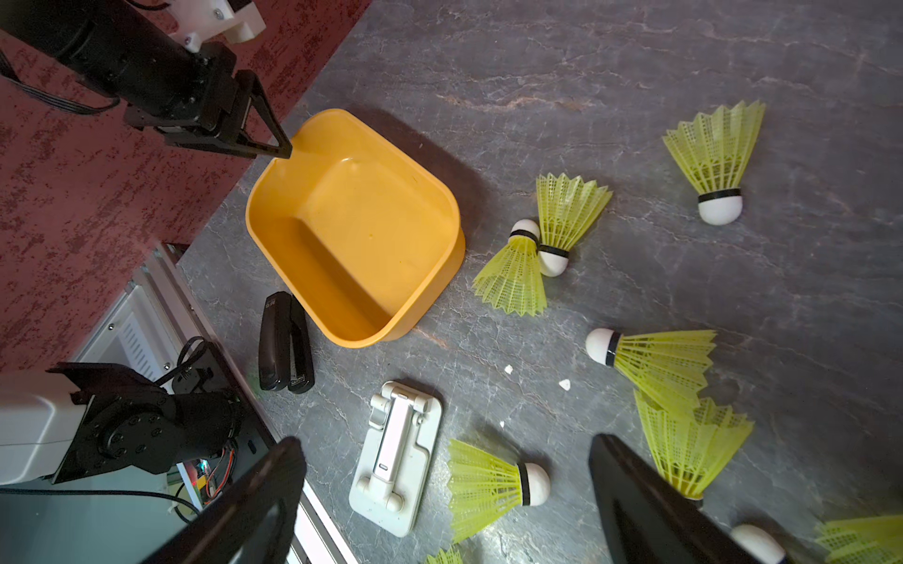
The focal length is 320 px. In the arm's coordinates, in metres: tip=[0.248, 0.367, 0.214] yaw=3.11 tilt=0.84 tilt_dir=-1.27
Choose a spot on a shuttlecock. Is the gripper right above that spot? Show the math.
Shuttlecock: pixel (710, 145)
Going straight down, the gripper lands at: (525, 413)
Gap right in the picture ≈ 0.156 m
Gap up in the picture ≈ 0.185 m
Picture right, in the arm's axes = (cos(yaw), sin(yaw)) = (cos(3.11), sin(3.11)) = (-1.000, 0.032)
Picture up, in the arm's axes = (-sin(yaw), cos(yaw)) = (-0.032, -1.000)
Move = gap right × picture right + gap up × picture up = 0.156 × (-1.000, 0.032) + 0.185 × (-0.032, -1.000) = (-0.162, -0.180) m
New position = tip + move = (0.248, 0.367) + (-0.162, -0.180) = (0.086, 0.187) m
Distance to move = √((-0.162)² + (-0.180)²) = 0.242 m
Lined up (within 0.02 m)? 0.242 ≥ 0.02, so no
